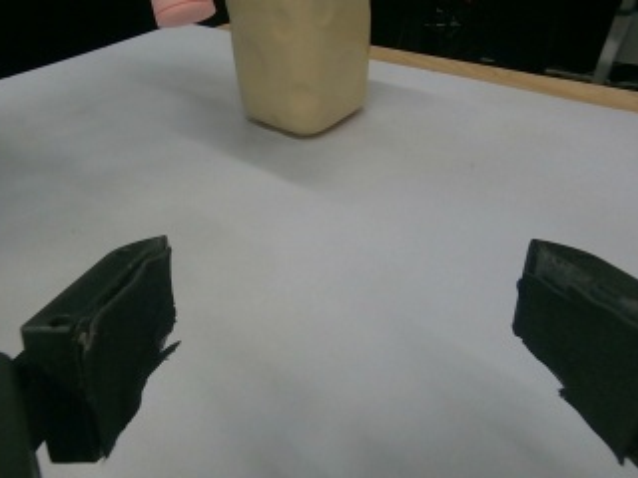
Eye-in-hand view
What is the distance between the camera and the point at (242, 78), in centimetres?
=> 33 centimetres
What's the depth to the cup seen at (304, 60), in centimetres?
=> 28 centimetres
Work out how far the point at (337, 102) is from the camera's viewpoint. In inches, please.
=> 13 inches
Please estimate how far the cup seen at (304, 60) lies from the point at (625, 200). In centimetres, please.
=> 21 centimetres
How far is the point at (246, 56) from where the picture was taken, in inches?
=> 12 inches
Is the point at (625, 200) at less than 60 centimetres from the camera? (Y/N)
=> Y
